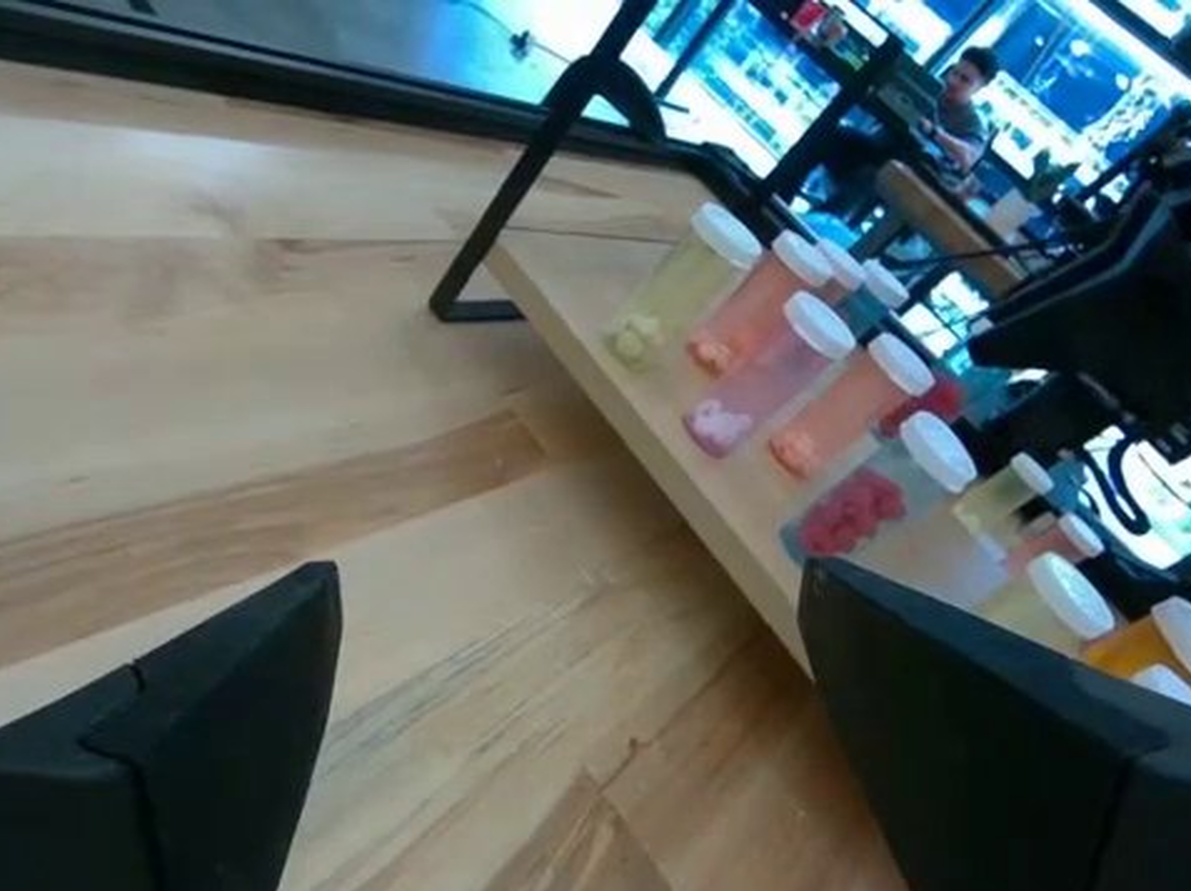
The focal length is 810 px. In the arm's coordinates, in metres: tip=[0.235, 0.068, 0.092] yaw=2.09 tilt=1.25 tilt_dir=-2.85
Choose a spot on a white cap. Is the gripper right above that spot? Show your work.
White cap: pixel (942, 457)
Spot straight below the gripper: (264, 859)
Gap right in the image ≈ 0.152 m
Gap up in the image ≈ 0.116 m
Image right, in the arm's axes = (cos(yaw), sin(yaw)) = (cos(2.09), sin(2.09)) = (-0.496, 0.868)
Image up, in the arm's axes = (-sin(yaw), cos(yaw)) = (-0.868, -0.496)
Move = gap right × image right + gap up × image up = 0.152 × (-0.496, 0.868) + 0.116 × (-0.868, -0.496) = (-0.176, 0.074) m
Goal = tip + move = (0.235, 0.068) + (-0.176, 0.074) = (0.059, 0.142) m
Distance to move = √((-0.176)² + 0.074²) = 0.191 m
Lined up (within 0.02 m)? 0.191 ≥ 0.02, so no
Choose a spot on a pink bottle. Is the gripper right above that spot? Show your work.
Pink bottle: pixel (807, 345)
Spot straight below the gripper: (264, 859)
Gap right in the image ≈ 0.114 m
Gap up in the image ≈ 0.156 m
Image right, in the arm's axes = (cos(yaw), sin(yaw)) = (cos(2.09), sin(2.09)) = (-0.496, 0.868)
Image up, in the arm's axes = (-sin(yaw), cos(yaw)) = (-0.868, -0.496)
Move = gap right × image right + gap up × image up = 0.114 × (-0.496, 0.868) + 0.156 × (-0.868, -0.496) = (-0.192, 0.022) m
Goal = tip + move = (0.235, 0.068) + (-0.192, 0.022) = (0.043, 0.090) m
Distance to move = √((-0.192)² + 0.022²) = 0.193 m
Lined up (within 0.02 m)? 0.193 ≥ 0.02, so no
